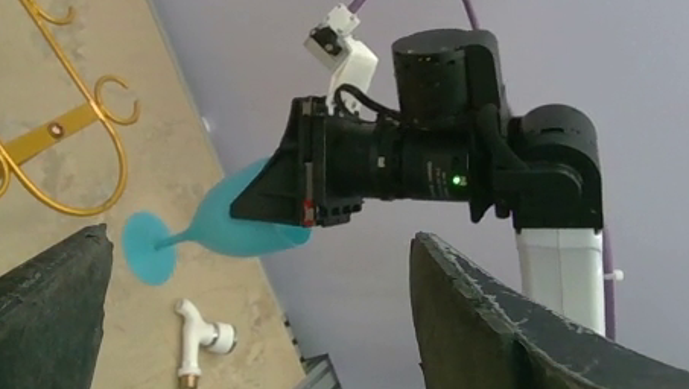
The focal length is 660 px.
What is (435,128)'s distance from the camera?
1.465 feet

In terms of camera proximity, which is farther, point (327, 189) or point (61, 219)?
point (61, 219)

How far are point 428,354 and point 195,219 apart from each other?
489mm

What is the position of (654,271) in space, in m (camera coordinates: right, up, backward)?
(0.361, -0.088, -0.802)

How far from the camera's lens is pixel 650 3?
74.7 cm

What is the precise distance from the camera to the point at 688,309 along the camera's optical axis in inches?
31.25

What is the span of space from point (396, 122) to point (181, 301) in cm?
46.6

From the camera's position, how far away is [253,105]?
1009 millimetres

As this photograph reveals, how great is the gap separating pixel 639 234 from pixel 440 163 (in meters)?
0.45

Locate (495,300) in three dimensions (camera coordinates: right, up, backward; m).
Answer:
(0.023, -0.016, -0.105)

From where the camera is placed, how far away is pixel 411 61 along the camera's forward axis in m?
0.43

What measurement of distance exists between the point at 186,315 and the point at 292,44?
0.42 meters

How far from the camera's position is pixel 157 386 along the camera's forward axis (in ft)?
2.51

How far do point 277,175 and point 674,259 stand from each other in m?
0.52

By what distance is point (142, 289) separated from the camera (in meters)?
0.79

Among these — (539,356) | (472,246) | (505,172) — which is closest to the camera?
(539,356)

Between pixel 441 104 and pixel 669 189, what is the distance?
462mm

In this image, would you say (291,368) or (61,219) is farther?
(291,368)

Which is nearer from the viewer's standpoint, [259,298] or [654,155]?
[654,155]

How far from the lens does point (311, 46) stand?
0.50 meters

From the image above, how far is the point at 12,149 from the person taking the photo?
33.0 cm

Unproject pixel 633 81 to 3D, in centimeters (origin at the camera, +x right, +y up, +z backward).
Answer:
(33.3, 13.2, -77.0)

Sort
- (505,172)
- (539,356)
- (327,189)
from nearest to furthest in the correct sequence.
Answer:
(539,356) → (505,172) → (327,189)
